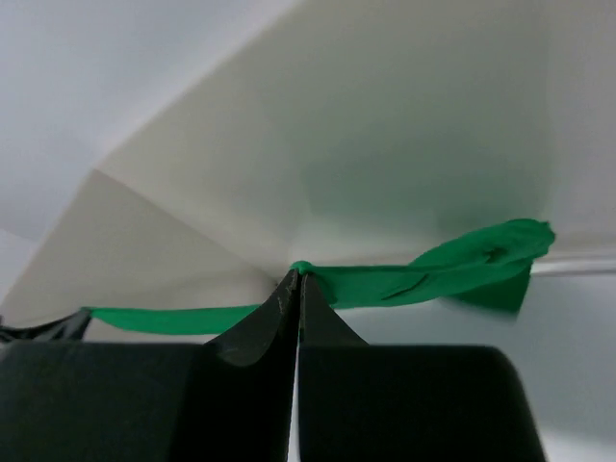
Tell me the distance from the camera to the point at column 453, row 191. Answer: 51.9 cm
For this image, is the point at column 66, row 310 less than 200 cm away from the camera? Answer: yes
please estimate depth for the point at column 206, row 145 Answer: 58.5 cm
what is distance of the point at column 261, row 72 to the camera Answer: 41.8 cm
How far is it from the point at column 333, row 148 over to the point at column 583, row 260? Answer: 42.0 cm
